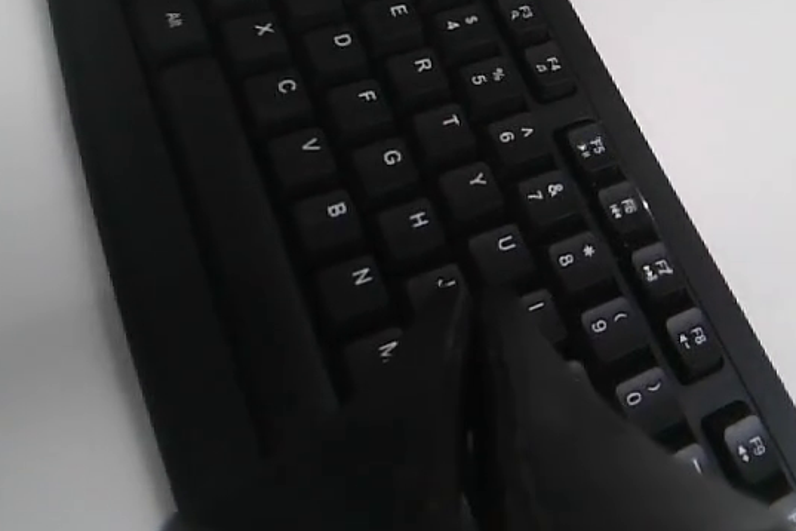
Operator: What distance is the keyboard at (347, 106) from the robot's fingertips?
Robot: 3.9 in.
